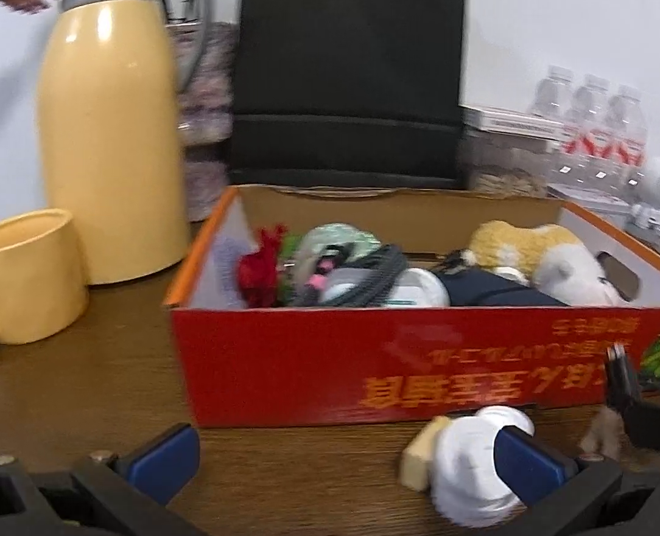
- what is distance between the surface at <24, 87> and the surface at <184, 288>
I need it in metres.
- That's roughly 0.619 m.
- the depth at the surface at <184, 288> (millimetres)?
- I'd estimate 203 mm.
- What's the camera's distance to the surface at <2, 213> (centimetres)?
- Approximately 62.8 cm.
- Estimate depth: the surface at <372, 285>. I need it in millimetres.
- Its depth is about 223 mm.
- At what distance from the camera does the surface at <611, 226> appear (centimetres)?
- Roughly 34.2 cm from the viewpoint.
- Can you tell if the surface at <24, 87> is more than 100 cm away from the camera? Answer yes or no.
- no
